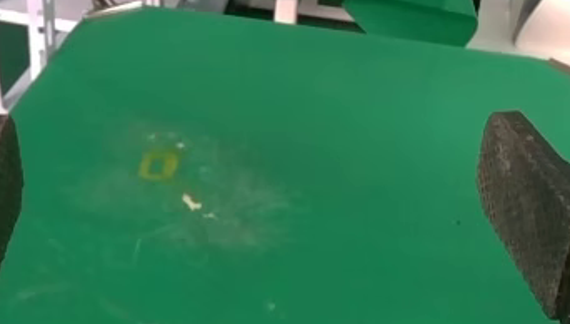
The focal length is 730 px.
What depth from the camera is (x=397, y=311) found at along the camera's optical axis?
1.790ft

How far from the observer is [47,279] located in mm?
518

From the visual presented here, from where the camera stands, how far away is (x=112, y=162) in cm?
62.8

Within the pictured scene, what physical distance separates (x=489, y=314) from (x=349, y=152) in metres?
0.194

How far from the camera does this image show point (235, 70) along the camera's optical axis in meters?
0.767

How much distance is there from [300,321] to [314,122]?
0.241 meters

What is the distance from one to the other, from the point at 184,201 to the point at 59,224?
0.340 feet

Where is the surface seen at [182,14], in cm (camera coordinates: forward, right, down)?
(84.9, -12.3, -17.7)

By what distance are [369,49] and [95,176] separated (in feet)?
1.204

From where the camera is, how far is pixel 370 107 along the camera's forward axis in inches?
29.42

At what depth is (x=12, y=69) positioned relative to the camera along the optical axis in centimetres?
218.4

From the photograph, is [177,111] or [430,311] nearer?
[430,311]

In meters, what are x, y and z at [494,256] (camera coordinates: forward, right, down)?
(0.605, 0.162, 0.072)

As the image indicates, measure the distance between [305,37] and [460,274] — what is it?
0.359 meters

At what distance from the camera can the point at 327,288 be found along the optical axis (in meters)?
0.554

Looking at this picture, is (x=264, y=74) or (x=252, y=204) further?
(x=264, y=74)

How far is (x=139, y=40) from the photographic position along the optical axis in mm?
791

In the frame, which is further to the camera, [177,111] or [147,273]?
[177,111]

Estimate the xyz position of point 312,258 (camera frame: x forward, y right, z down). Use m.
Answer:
(0.576, 0.019, 0.072)

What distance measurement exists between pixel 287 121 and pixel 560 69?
34.9 centimetres

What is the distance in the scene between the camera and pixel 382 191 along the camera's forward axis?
64.9cm
